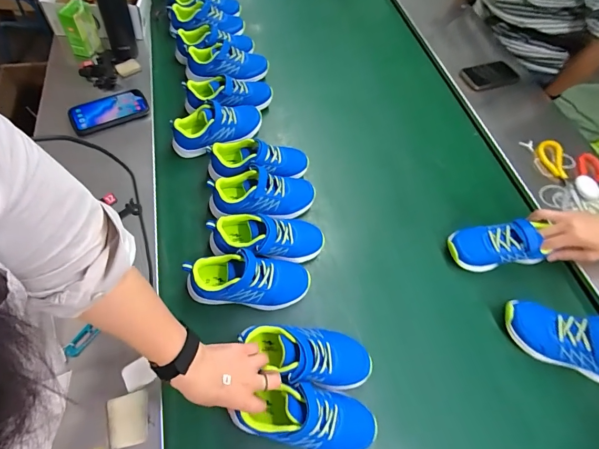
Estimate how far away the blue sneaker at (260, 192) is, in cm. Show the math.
Edges: (210, 192), (315, 193)
Real span parallel to the image plane ≈ 20.3 cm
Span in pixels = √((315 − 210)² + (193 − 192)²) = 105 px
Focal length ≈ 340 px
Depth = focal length × real span / span in pixels = 340 × 20.3 / 105 = 65.7 cm
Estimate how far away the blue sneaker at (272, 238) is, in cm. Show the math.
Edges: (206, 227), (324, 239)
Real span parallel to the image plane ≈ 21.5 cm
Span in pixels = √((324 − 206)² + (239 − 227)²) = 119 px
Depth = focal length × real span / span in pixels = 340 × 21.5 / 119 = 61.4 cm
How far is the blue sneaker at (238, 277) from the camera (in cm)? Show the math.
Edges: (182, 268), (310, 282)
Real span parallel to the image plane ≈ 21.5 cm
Span in pixels = √((310 − 182)² + (282 − 268)²) = 129 px
Depth = focal length × real span / span in pixels = 340 × 21.5 / 129 = 56.7 cm
